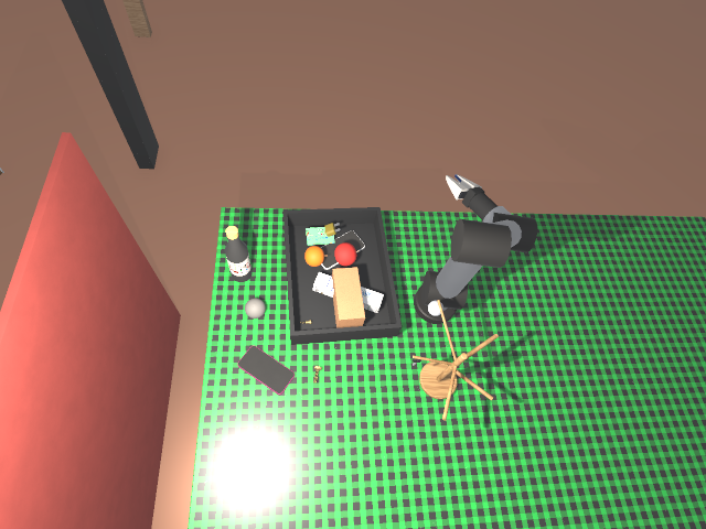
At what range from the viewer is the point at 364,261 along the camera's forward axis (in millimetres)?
1375

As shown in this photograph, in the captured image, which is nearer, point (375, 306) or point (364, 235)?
point (375, 306)

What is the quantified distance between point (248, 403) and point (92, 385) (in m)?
0.478

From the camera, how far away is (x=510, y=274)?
141.5 centimetres

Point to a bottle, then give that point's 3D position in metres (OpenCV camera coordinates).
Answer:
(237, 256), at (-0.304, -0.022, 1.174)

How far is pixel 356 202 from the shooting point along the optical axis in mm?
2646

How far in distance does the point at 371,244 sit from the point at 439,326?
33.3 cm

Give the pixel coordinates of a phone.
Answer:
(266,369)

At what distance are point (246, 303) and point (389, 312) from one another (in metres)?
0.405

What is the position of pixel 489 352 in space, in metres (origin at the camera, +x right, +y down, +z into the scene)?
(0.393, 0.253, 1.282)

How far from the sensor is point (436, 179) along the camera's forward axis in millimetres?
2802

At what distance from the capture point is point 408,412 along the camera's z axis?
117.4 cm

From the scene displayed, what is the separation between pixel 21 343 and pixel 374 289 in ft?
2.831

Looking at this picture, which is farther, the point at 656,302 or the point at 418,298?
the point at 656,302

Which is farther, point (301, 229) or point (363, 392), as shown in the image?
point (301, 229)

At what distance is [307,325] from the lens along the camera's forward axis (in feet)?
4.119

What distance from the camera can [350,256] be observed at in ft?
4.265

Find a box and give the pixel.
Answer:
(348, 298)

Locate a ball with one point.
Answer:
[255,308]

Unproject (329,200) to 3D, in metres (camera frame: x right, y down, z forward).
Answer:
(-0.140, -0.382, 2.631)

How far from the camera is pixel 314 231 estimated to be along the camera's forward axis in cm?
137.3
